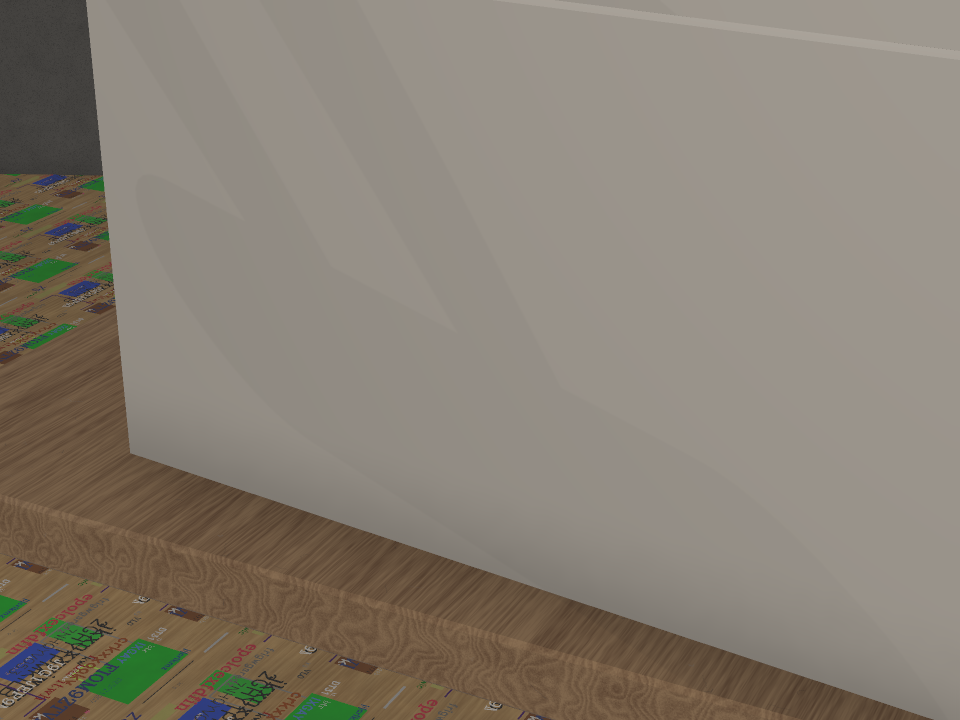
I need to know if pixel (683, 287) is closer than 100 cm to the camera.
Yes.
What depth would a depth sensor at the camera report for pixel (773, 471) (centimetres)? Tell me briefly.
The distance from the camera to pixel (773, 471) is 55.4 cm.
What is the distance between the camera and pixel (309, 568) (centimetres)? Tell me briefly.
In camera coordinates, pixel (309, 568) has a depth of 64.3 cm.
Need depth of pixel (539, 648) from the camera. Measure in centimetres. Tell me briefly.
Looking through the camera, pixel (539, 648) is about 59.4 cm away.
what is distance of pixel (112, 364) to the camera
Measure in centimetres. Tell me briefly.
Measured from the camera, pixel (112, 364) is 82.3 cm away.
Estimate how far from the lens pixel (799, 346) is. Measure in centimetres. Tell me briefly.
Relative to the camera, pixel (799, 346) sits at a depth of 53.3 cm.
Find the real distance, not the image one, between pixel (309, 568) and pixel (112, 364). Measure in centimetres. Tell me briefly.
Going straight from pixel (309, 568) to pixel (112, 364) covers 22.8 cm.
How far does pixel (683, 287) sit from pixel (773, 471) (centimetres)? Tell me briefly.
The distance from pixel (773, 471) to pixel (683, 287) is 6.9 cm.
